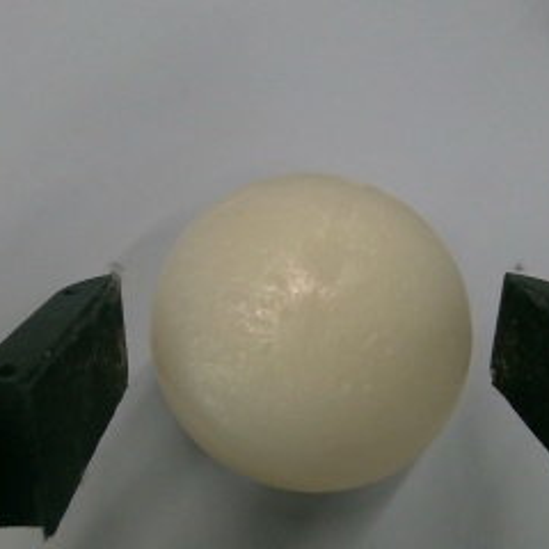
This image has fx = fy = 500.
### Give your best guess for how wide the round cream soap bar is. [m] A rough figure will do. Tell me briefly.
Just about 0.06 m.

